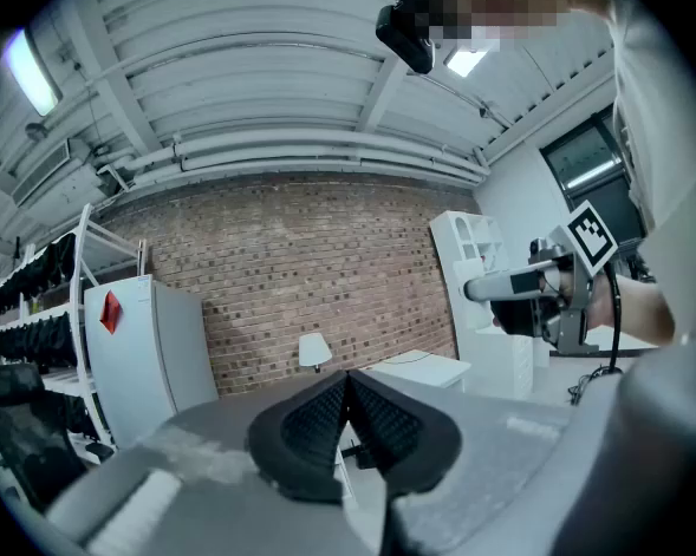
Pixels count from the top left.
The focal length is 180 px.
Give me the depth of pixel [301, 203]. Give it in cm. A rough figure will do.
139
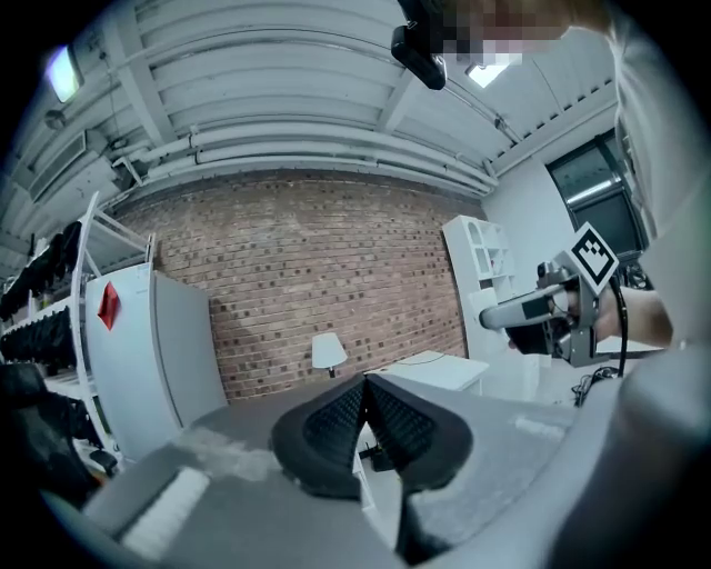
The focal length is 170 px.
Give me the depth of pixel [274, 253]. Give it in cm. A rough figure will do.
110
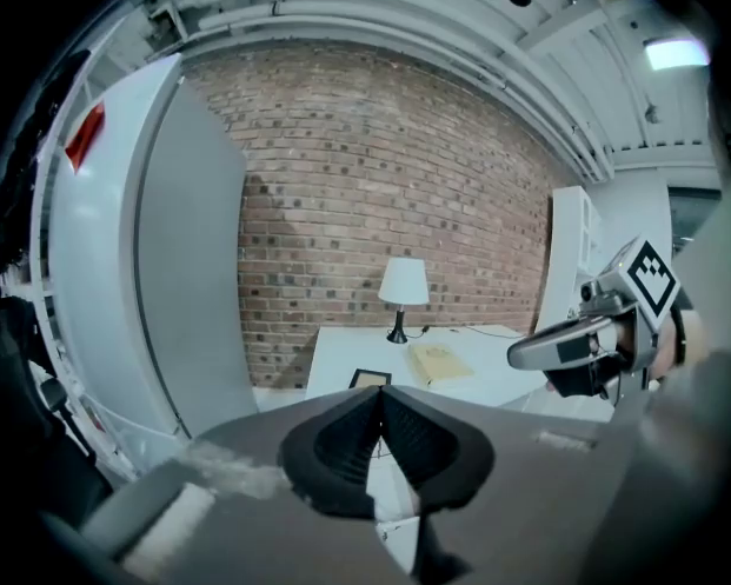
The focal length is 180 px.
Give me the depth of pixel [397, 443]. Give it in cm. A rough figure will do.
8
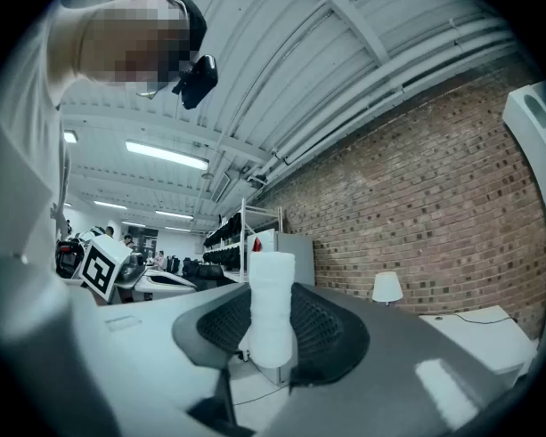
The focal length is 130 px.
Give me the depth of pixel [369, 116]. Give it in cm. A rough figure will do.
98
